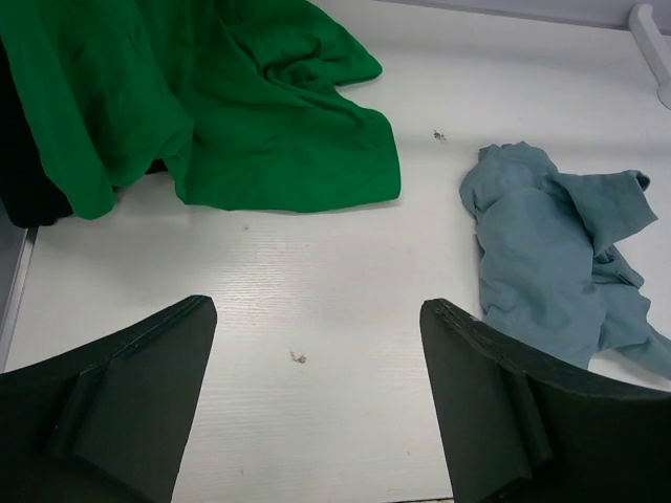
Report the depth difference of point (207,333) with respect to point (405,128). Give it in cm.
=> -41.3
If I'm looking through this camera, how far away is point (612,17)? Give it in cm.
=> 71.0
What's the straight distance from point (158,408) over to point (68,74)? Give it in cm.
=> 27.5
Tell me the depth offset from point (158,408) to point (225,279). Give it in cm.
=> 34.6
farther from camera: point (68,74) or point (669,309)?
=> point (669,309)
